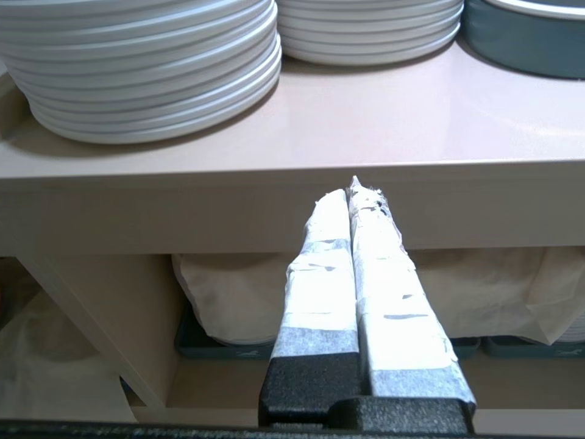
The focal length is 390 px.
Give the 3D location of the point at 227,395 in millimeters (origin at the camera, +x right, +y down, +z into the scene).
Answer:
(-108, 294, 651)

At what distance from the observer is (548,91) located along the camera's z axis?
33.4 cm

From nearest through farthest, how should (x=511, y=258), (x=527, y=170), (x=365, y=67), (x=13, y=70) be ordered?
(x=527, y=170) < (x=13, y=70) < (x=365, y=67) < (x=511, y=258)

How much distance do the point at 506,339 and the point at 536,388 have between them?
3.43 inches

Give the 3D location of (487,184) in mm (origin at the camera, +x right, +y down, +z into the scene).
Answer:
(148, -27, 284)

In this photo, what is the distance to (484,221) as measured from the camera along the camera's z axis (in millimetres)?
311

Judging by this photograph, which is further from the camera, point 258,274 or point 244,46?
point 258,274

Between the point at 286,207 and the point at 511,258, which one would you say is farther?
the point at 511,258

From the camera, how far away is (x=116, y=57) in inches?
10.51

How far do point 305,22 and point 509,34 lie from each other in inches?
7.75

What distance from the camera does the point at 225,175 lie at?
0.294m

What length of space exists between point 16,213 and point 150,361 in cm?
34.8

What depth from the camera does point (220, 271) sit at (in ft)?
1.796

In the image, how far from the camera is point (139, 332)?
579 millimetres

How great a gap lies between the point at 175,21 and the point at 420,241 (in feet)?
0.826

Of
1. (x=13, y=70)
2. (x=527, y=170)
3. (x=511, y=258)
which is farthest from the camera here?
(x=511, y=258)

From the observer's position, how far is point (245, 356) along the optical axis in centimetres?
68.2

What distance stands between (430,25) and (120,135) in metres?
0.306

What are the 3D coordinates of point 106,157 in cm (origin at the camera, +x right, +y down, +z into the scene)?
(-14.8, -5.0, 31.7)

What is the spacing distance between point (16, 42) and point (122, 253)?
187 millimetres

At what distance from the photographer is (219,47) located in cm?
29.3

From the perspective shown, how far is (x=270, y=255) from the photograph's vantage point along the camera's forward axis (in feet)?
1.814
